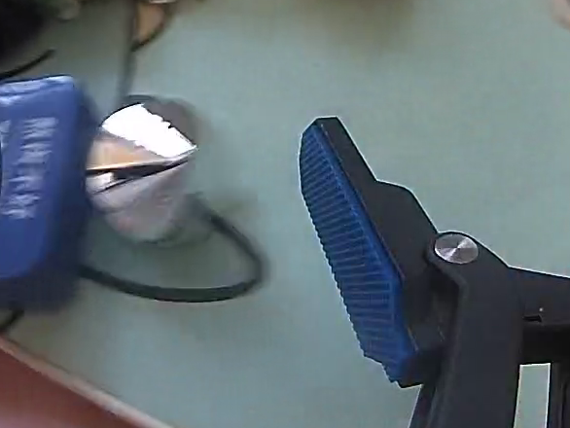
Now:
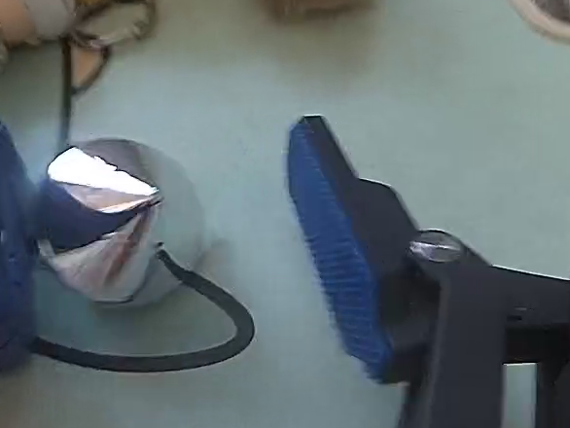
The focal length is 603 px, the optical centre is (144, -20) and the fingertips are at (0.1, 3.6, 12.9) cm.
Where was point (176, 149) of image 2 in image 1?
[220, 107]
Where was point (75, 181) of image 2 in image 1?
[123, 136]
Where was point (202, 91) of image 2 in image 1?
[251, 52]
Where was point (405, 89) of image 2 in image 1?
[436, 71]
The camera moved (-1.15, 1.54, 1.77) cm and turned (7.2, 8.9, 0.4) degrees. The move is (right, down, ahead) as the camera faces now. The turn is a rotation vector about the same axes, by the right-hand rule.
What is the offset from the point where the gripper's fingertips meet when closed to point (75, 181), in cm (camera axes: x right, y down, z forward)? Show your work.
Same point in image 1: (123, 136)
Lens distortion: too large to triangulate
Depth by eye: about 11.4 cm
Right of the camera: about -1.4 cm
Down from the camera: about 4.0 cm
Offset = (right, down, depth) - fingertips = (-1.4, 4.0, 11.4) - (0.1, 3.6, 12.9) = (-1.5, 0.4, -1.5) cm
If I closed now, would that point be between the fingertips? yes
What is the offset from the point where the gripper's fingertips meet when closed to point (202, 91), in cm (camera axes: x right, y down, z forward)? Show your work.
Same point in image 1: (251, 52)
Lens distortion: small
With the camera's turn undone = (251, 52) rotated by (-7.2, -8.9, -0.4) degrees = (158, 128)
Disparity in x = 158 - 202 = -44 px
Pixels from centre = 158 - 144 = 14 px
Depth = (focal length * move right - pixels from centre * move ahead) / disparity = (603 * (-1.15) - 14 * 1.77) / (-44) = (-693.45 - 24.78) / (-44) = -718.23 / (-44) = 16.3 cm
Right of the camera = (x - centre x) * depth / focal length = (202 - 144) * 16.3 / 603 = 1.6 cm
Down from the camera = (y - centre y) * depth / focal length = (91 - (-20)) * 16.3 / 603 = 3.0 cm
Offset = (right, down, depth) - fingertips = (1.6, 3.0, 16.3) - (0.1, 3.6, 12.9) = (1.5, -0.6, 3.4) cm
If I closed now, would that point be between the fingertips? no
